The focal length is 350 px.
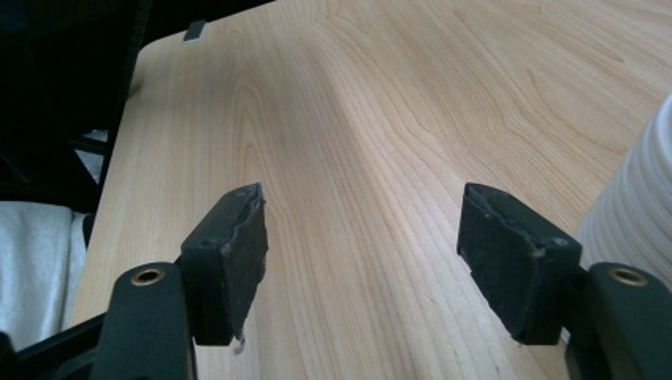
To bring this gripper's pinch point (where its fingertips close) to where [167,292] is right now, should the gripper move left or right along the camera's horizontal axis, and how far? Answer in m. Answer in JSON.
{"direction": "left", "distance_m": 0.040}

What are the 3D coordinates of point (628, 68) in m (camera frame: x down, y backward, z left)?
(-0.087, -0.244, -0.210)

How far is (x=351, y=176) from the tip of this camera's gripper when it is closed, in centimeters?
12.2

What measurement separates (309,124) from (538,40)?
0.203 meters

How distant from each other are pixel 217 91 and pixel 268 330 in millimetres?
244

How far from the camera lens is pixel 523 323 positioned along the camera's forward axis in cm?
7.2

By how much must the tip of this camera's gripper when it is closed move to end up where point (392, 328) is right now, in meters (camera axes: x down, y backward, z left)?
(0.059, -0.055, -0.019)

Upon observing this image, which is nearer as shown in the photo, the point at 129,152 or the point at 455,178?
the point at 455,178

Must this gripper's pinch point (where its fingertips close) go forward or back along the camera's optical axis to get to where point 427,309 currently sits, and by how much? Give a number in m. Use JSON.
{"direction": "forward", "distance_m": 0.057}

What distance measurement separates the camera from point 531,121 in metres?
0.232

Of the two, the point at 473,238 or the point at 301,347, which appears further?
the point at 301,347

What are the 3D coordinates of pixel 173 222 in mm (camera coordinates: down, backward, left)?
(22, -240, 113)

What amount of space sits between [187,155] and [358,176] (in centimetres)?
14.8

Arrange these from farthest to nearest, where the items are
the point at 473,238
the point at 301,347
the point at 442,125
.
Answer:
the point at 442,125
the point at 301,347
the point at 473,238

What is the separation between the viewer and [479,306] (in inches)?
6.53

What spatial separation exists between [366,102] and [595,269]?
23.2 cm

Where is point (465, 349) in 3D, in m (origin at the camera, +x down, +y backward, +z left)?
(0.072, -0.156, -0.060)

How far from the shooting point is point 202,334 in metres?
0.071

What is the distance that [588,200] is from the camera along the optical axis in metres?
0.188

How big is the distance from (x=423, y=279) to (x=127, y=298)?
14.7cm

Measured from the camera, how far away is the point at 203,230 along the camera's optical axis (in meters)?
0.074

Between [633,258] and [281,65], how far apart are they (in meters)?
0.313

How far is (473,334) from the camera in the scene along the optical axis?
159 millimetres

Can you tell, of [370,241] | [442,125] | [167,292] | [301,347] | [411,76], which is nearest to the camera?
[167,292]

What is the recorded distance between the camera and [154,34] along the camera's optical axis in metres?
0.456

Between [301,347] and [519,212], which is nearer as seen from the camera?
[519,212]

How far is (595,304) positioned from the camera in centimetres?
6.1
